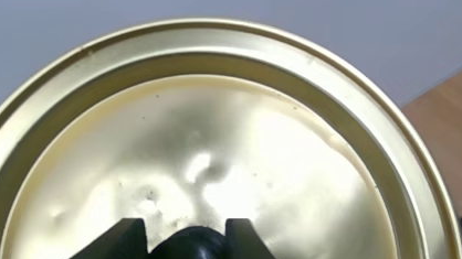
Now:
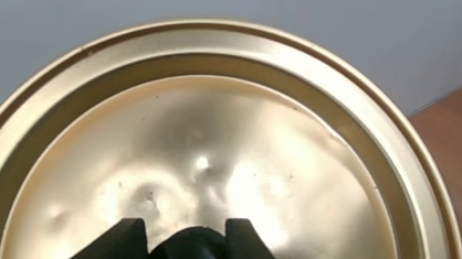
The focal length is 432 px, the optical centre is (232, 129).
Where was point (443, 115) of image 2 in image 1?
out of view
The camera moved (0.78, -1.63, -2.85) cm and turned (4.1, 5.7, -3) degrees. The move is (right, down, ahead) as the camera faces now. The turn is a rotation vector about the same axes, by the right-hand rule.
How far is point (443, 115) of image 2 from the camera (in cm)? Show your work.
Same point in image 1: out of view, so can't triangulate
Estimated depth: about 62.4 cm
